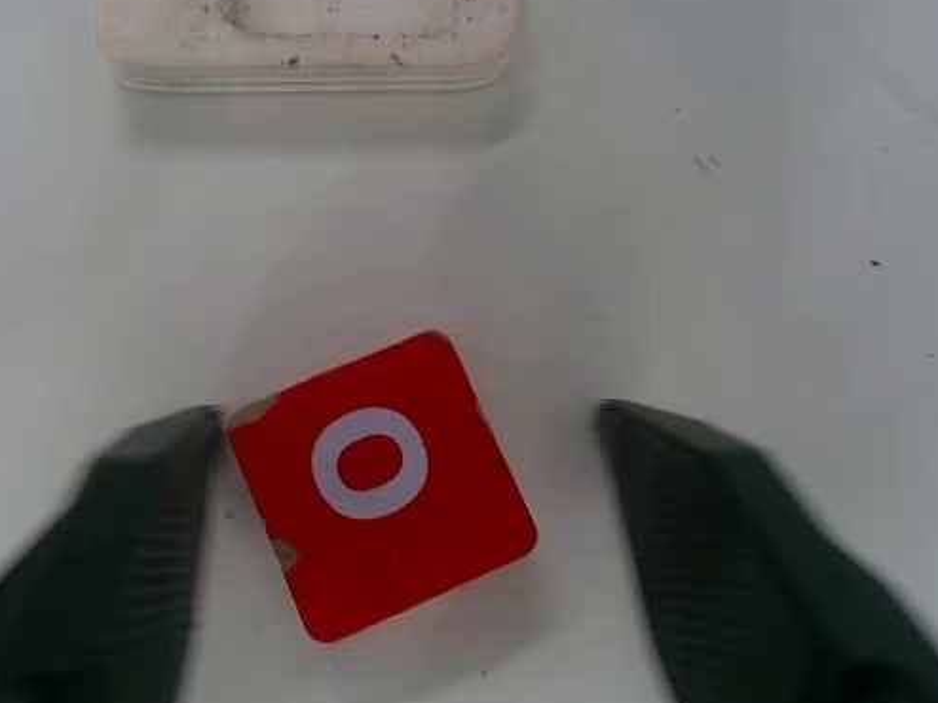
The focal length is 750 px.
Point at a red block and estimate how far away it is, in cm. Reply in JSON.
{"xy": [376, 472], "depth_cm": 9.2}
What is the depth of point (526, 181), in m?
0.106
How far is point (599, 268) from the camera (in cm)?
10.6
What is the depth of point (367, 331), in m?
0.106
